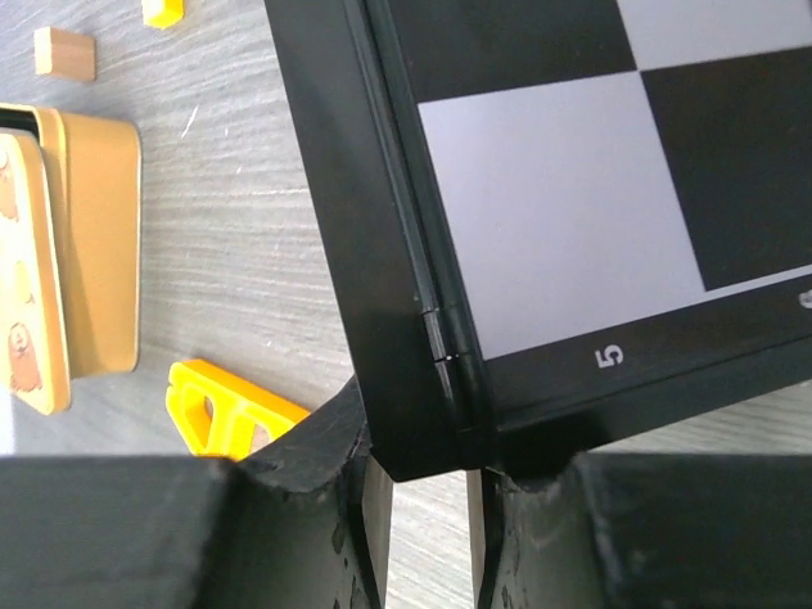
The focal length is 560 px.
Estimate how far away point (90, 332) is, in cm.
37.7
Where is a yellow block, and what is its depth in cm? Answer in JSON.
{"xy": [252, 416], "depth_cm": 29.0}
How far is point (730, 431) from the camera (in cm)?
15.9
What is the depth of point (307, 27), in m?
0.089
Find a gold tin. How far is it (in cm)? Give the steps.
Position in the image: (48, 271)
Edges: (46, 413), (49, 109)
Size in the image = √((49 − 46)² + (413 − 109)²) = 304 px
Real size ≈ 19.6 cm
Depth = focal length × real size ÷ size in the image = 560 × 19.6 ÷ 304 = 36.1 cm
